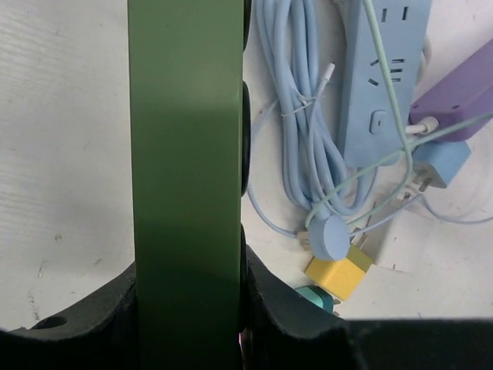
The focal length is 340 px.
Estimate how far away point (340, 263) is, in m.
0.28
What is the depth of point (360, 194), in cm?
28.5
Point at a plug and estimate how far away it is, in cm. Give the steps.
Position in the image: (437, 159)
Endpoints: (413, 168), (465, 161)
Span in the image = sqrt((465 - 413)^2 + (168 - 161)^2) = 52 px
Physical span ≈ 4.7 cm
Depth = focal length * physical span / span in the image = 340 * 4.7 / 52 = 30.7 cm
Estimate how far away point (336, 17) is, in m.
0.26
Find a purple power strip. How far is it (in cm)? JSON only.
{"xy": [463, 97], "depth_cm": 27.7}
